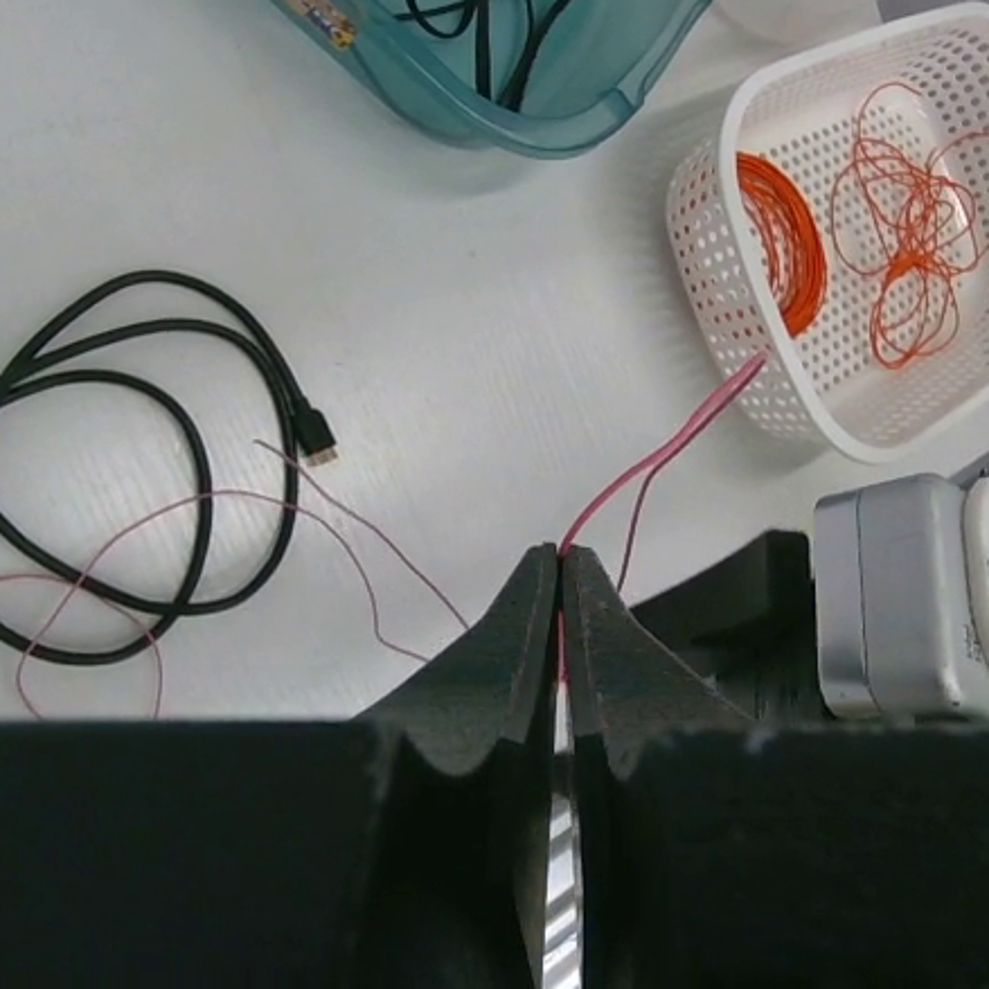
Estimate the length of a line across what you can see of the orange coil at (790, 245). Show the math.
Physical size ≈ 11.3 cm
Endpoints: (763, 158), (813, 320)
Size in the image = √((813 − 763)² + (320 − 158)²) = 170 px
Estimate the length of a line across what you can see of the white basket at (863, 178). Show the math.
Physical size ≈ 24.1 cm
Endpoints: (817, 50), (951, 417)
Size in the image = √((951 − 817)² + (417 − 50)²) = 391 px
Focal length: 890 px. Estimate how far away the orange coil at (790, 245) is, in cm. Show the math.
Depth = focal length × physical size ÷ size in the image = 890 × 11.3 ÷ 170 = 59.2 cm
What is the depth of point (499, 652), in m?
0.096
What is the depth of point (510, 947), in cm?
6.7
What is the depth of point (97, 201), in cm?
38.6
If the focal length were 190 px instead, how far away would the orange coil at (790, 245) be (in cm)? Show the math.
Depth = focal length × physical size ÷ size in the image = 190 × 11.3 ÷ 170 = 12.6 cm
